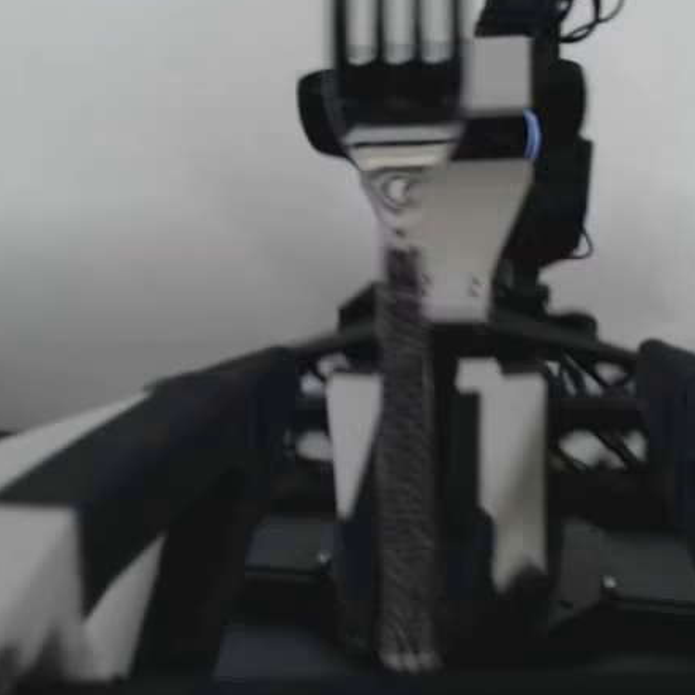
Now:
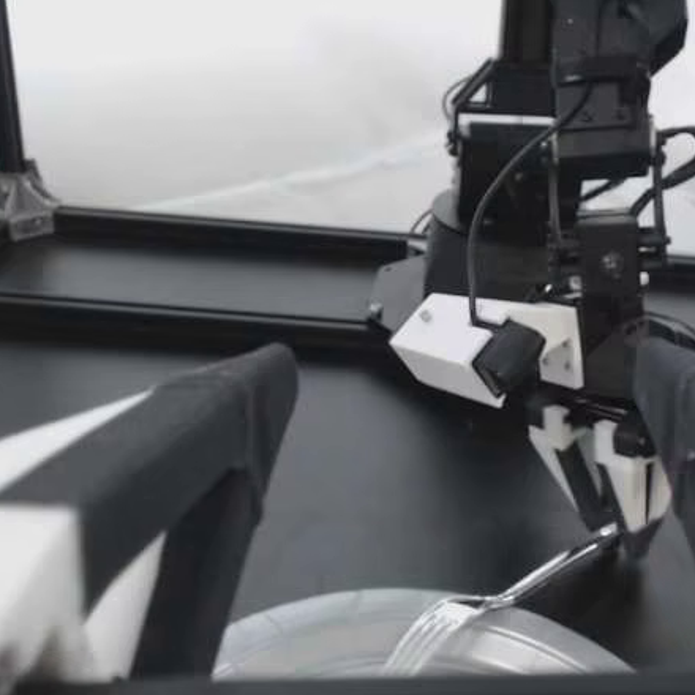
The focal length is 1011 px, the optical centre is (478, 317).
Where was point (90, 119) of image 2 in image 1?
[28, 339]
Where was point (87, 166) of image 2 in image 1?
[21, 388]
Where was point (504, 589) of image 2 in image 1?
out of view
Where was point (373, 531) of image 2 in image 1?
out of view
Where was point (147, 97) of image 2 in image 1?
[91, 317]
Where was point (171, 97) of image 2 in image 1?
[116, 317]
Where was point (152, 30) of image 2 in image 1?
[100, 250]
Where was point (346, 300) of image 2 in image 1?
[293, 546]
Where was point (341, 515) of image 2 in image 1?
out of view
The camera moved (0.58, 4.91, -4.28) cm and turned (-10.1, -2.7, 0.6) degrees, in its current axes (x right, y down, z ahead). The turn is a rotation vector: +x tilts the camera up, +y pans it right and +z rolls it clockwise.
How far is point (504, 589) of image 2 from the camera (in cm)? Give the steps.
Match in image 1: out of view, so can't triangulate
Depth by eye ≈ 51.2 cm
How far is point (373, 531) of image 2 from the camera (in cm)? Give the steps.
Match in image 1: out of view, so can't triangulate
Depth by eye ≈ 54.7 cm
